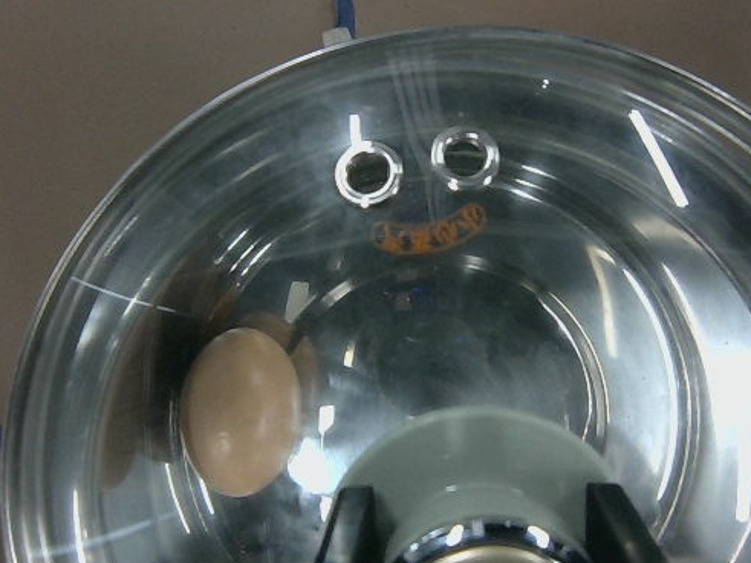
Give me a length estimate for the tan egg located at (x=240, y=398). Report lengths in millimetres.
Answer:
58 mm
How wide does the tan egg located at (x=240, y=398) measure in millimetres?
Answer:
39 mm
